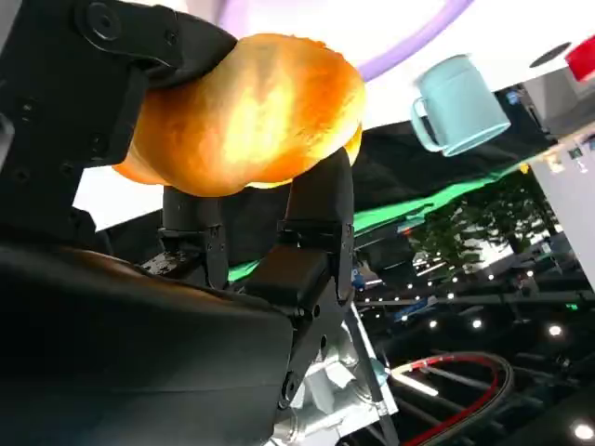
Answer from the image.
Estimate the real-world distance between the surface at (392,297) and the surface at (493,71). No need to be exact.
Answer: 4.1 m.
Estimate how far from the lens the surface at (429,255) is. No need to be exact.
Answer: 4.1 m.
Is the surface at (454,321) more than 10 m from where the picture was taken?
Answer: No.
The surface at (493,71): more than 0.2 m from the lens or not?
Answer: Yes.
Is the surface at (392,297) nearer the camera than the surface at (522,398) is?
Answer: No.
Depth of the surface at (561,298) from the viewer? No need to be exact.
Answer: 3.9 m.
What's the distance to the surface at (544,311) from the camera position? No need to be exact.
Answer: 4.0 m.
